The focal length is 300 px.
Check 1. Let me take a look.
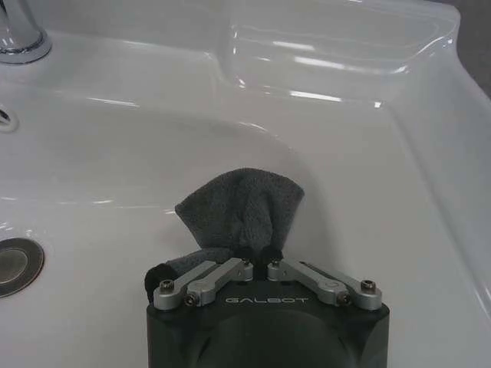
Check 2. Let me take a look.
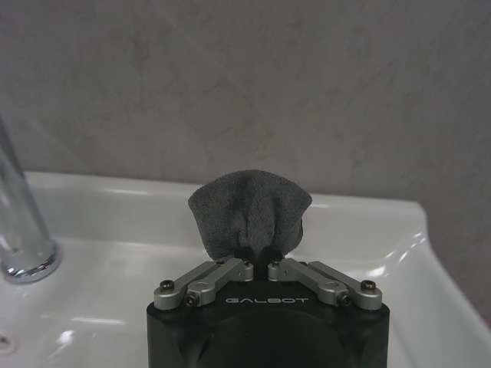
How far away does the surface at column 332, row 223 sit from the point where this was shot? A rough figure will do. 32 cm
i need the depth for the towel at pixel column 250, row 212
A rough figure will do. 19 cm
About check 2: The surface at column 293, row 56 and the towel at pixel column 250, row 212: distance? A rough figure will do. 15 cm
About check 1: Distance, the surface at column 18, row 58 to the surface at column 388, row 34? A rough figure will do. 34 cm
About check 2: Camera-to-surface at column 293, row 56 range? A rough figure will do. 26 cm
